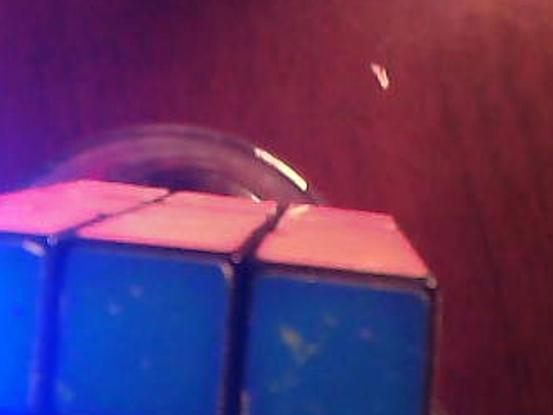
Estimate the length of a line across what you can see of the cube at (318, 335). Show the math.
Real size ≈ 1.7 cm
Edges: (249, 330), (430, 345)
Size in the image = √((430 − 249)² + (345 − 330)²) = 182 px
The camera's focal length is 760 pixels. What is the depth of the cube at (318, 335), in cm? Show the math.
Depth = focal length × real size ÷ size in the image = 760 × 1.7 ÷ 182 = 7.1 cm
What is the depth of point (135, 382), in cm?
7.7
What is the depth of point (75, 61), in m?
0.239
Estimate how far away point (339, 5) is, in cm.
24.0
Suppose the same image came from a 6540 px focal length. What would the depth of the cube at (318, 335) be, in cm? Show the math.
Depth = focal length × real size ÷ size in the image = 6540 × 1.7 ÷ 182 = 61.1 cm
